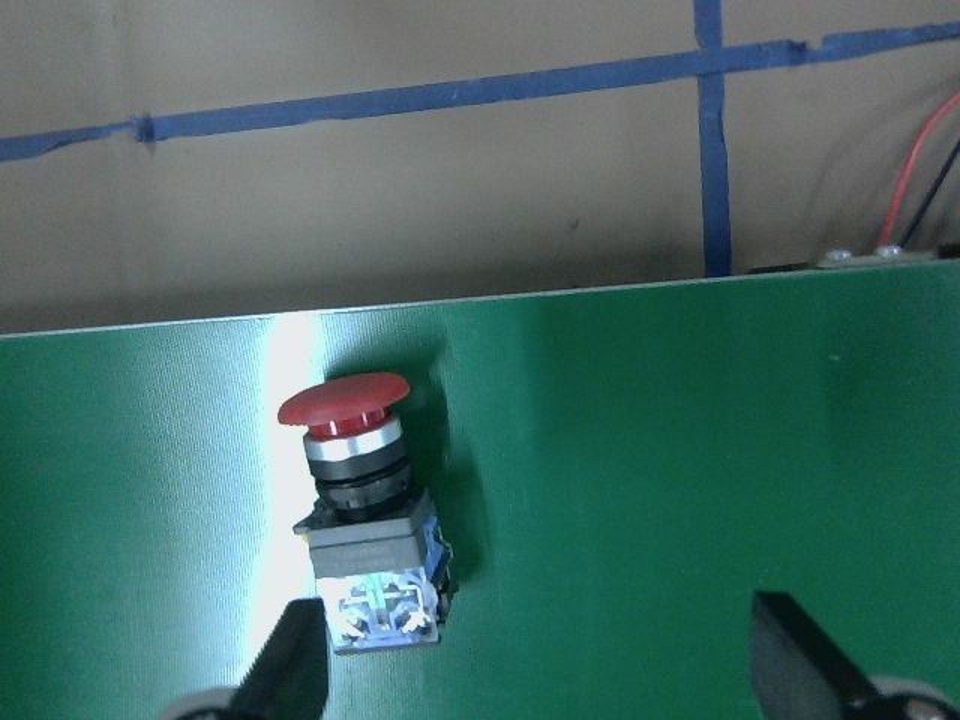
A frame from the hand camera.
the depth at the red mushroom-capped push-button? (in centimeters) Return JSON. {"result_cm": 20.3}
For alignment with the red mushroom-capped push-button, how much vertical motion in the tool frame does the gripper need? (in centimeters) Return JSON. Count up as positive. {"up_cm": 3.9}
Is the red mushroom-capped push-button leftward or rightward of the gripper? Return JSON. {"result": "left"}
